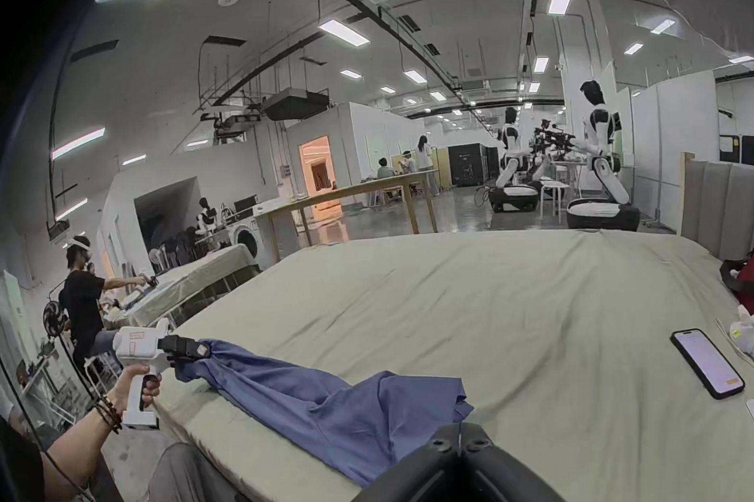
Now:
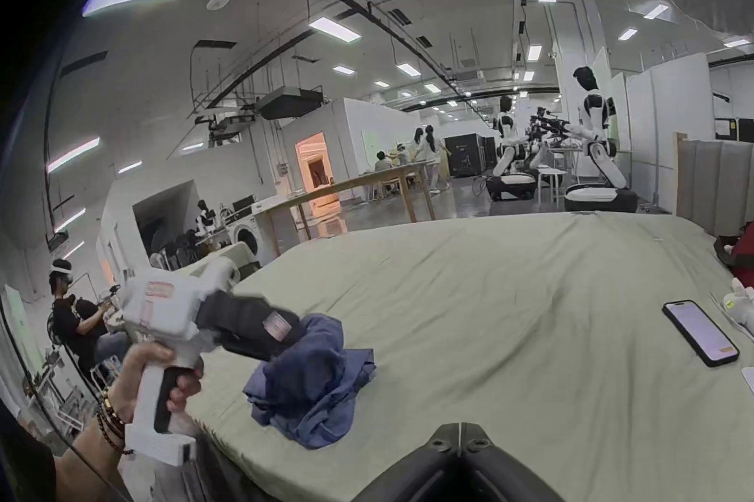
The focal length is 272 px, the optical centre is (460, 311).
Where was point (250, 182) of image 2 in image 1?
[253, 182]
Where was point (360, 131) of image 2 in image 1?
[364, 136]
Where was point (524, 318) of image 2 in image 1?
[534, 346]
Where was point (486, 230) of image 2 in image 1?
[491, 246]
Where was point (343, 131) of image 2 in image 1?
[347, 135]
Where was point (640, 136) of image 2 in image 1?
[644, 151]
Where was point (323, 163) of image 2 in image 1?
[327, 167]
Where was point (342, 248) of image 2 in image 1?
[343, 258]
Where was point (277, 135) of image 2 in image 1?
[282, 137]
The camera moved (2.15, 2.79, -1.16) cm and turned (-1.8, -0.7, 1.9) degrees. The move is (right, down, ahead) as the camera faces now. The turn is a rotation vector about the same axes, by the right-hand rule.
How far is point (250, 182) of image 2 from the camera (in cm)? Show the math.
Match in image 1: (253, 182)
Lens distortion: too large to triangulate
Depth ≈ 559.8 cm
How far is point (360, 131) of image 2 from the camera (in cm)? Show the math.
Match in image 1: (364, 136)
Lens distortion: too large to triangulate
Depth ≈ 605.5 cm
